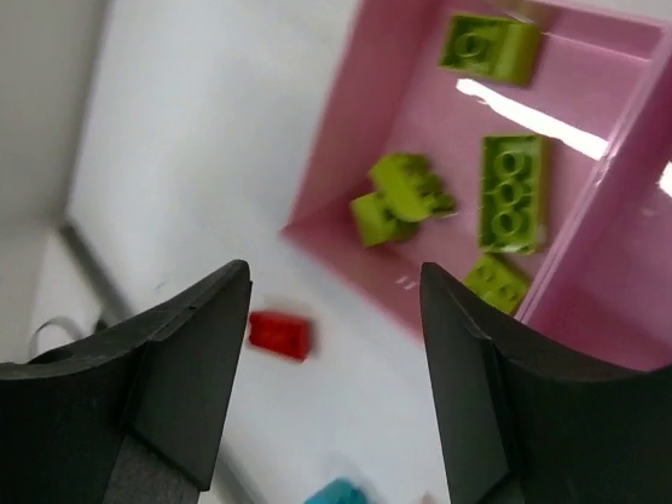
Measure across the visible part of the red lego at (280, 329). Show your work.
Actual size ≈ 3.3 cm
Opposite edges: (273, 352), (286, 313)
Apparent size = √((286 - 273)² + (352 - 313)²) = 41 px
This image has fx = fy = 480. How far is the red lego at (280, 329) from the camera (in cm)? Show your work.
Distance = focal length × actual size / apparent size = 480 × 3.3 / 41 = 38.6 cm
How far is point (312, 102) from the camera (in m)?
0.376
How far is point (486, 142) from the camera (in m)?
0.258
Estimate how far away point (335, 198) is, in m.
0.314
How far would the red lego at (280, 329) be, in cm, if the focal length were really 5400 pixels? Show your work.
Distance = focal length × actual size / apparent size = 5400 × 3.3 / 41 = 434.6 cm
